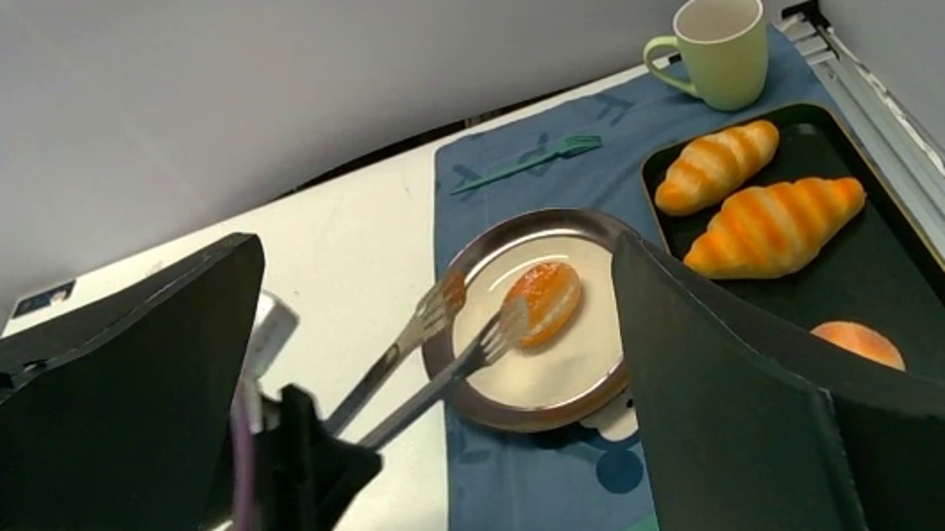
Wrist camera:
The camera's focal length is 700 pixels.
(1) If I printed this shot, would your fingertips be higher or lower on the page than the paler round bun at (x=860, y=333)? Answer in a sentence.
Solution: The fingertips are higher in the shot.
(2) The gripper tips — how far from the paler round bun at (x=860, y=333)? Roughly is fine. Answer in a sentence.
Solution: Distance from the claw tips to the paler round bun at (x=860, y=333) is estimated at 0.44 meters.
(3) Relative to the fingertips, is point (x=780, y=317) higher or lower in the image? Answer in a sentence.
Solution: In the image, point (x=780, y=317) appears lower than the fingertips.
